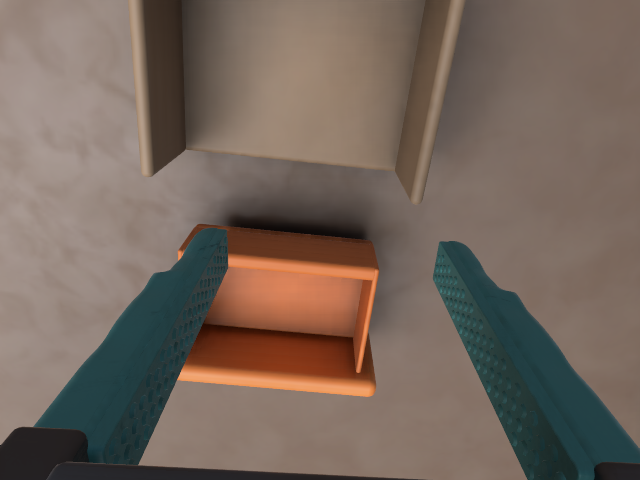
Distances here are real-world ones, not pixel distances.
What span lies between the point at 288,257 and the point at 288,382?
2.98 inches

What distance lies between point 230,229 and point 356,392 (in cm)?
11.9

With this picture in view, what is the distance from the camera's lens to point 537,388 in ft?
0.302

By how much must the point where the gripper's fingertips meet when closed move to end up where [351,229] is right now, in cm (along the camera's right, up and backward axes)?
(1.5, 1.2, -10.3)

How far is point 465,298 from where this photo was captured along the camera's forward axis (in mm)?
133

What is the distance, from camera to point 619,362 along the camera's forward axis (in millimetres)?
313

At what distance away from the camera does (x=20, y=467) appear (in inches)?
2.57

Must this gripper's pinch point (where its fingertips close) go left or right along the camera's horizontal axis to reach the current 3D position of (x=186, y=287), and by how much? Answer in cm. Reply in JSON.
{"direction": "left", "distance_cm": 4.3}

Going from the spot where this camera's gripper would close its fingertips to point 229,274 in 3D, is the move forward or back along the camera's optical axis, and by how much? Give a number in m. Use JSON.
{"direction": "forward", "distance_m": 0.092}

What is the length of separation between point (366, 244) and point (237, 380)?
0.107 metres

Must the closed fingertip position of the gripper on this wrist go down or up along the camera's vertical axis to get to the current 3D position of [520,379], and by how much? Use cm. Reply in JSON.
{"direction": "down", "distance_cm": 2.6}

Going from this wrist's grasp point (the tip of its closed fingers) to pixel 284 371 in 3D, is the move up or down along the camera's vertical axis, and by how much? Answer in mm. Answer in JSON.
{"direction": "down", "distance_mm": 70}

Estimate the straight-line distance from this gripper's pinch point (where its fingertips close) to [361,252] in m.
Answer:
0.071

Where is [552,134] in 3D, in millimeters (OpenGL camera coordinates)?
(133, 60, -245)

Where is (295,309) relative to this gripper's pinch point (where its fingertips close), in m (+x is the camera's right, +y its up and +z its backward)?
(-0.020, -0.038, -0.102)

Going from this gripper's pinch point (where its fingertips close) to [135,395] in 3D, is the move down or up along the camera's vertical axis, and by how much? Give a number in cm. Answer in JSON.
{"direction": "down", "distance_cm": 2.5}

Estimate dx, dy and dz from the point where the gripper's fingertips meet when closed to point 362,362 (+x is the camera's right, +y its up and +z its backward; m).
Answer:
(0.020, -0.065, -0.080)

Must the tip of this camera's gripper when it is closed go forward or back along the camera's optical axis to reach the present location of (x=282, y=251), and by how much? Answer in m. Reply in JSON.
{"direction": "forward", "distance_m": 0.060}

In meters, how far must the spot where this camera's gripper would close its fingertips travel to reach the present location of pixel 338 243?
0.076

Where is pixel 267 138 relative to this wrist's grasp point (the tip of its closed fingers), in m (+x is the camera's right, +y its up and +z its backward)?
(-0.034, 0.061, -0.068)
